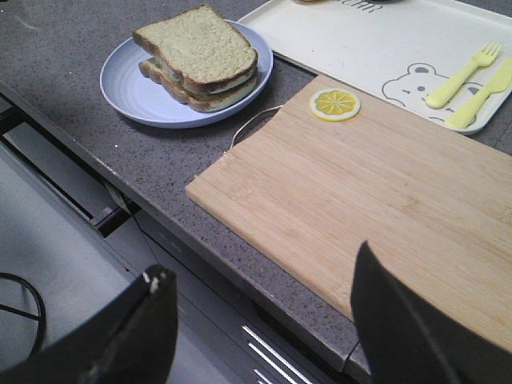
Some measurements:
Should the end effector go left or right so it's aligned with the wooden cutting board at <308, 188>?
Right
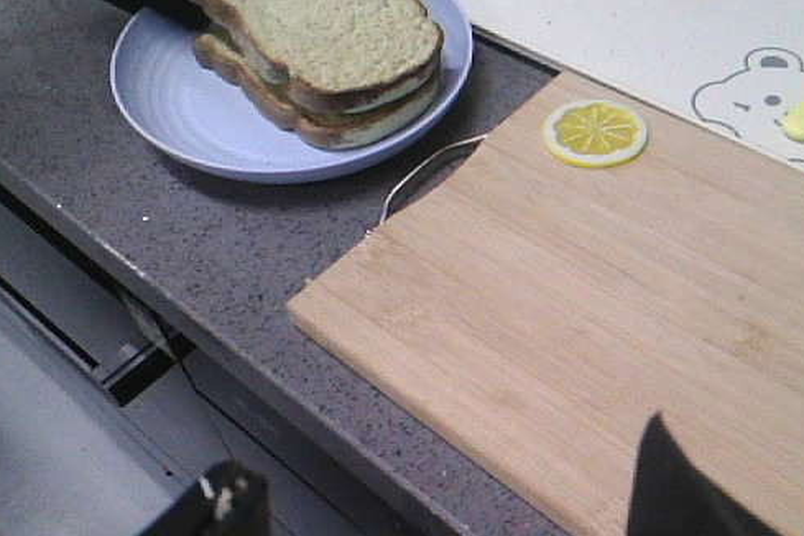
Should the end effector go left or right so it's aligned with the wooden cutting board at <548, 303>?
Right
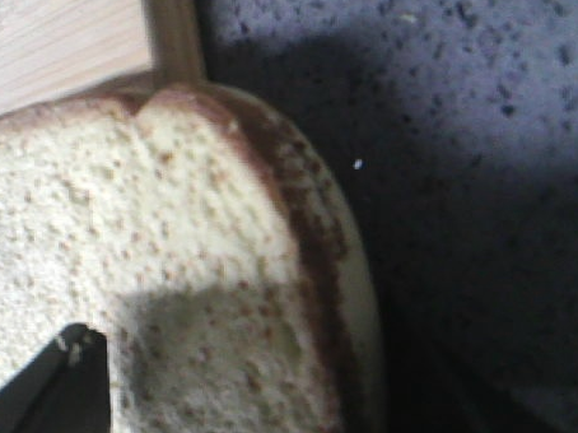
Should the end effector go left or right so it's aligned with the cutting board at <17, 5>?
Left
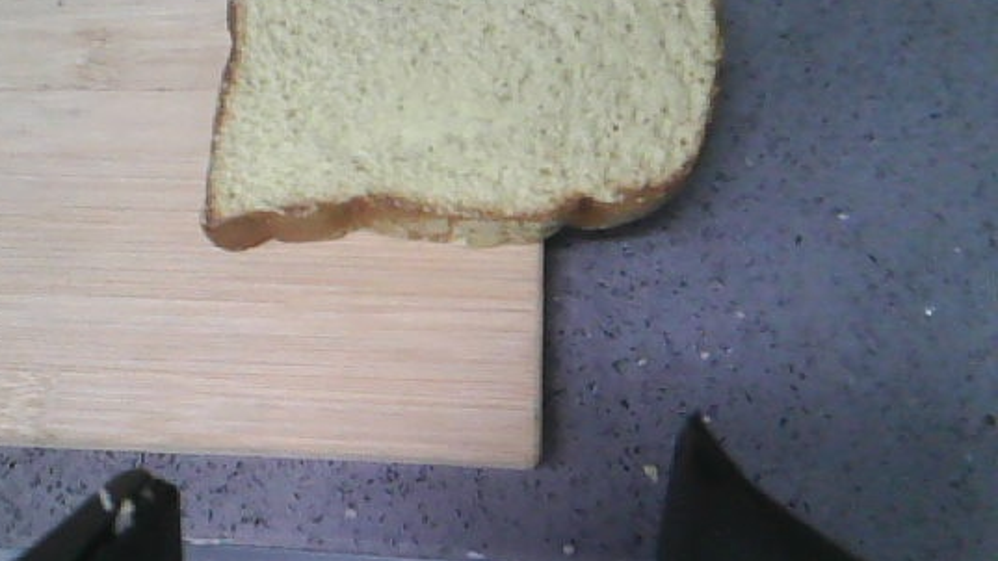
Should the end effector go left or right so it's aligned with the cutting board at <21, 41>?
Left
